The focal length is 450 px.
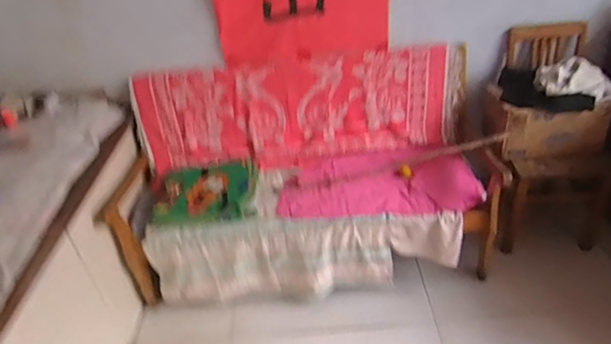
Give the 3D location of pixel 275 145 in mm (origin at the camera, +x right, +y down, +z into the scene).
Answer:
(-130, -115, 1937)

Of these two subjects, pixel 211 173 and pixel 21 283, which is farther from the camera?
pixel 211 173

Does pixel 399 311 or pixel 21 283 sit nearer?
pixel 21 283

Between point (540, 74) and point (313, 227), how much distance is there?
103.2cm

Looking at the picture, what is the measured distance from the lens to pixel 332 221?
165.5 centimetres

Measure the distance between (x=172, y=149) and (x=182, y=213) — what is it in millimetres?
339

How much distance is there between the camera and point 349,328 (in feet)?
5.612

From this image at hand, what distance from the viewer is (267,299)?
1.841 m

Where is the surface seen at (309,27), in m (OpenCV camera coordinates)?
(0.015, -0.579, 1.817)

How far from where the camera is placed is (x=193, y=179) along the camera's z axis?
6.321 feet

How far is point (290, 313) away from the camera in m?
1.763

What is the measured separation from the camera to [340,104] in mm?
1917

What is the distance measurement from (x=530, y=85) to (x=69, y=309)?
177.6 centimetres

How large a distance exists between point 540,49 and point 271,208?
48.86 inches

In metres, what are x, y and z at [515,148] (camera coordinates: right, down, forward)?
(0.804, -0.090, 1.731)

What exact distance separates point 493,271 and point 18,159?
1860 mm

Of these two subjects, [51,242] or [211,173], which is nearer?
[51,242]

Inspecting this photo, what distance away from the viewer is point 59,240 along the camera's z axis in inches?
54.72

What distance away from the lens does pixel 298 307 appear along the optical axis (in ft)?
5.900

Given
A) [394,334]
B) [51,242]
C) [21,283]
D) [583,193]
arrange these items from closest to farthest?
[21,283]
[51,242]
[394,334]
[583,193]

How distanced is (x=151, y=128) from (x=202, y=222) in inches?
20.34

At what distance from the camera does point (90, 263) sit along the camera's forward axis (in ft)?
4.965

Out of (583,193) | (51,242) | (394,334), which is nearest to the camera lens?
(51,242)
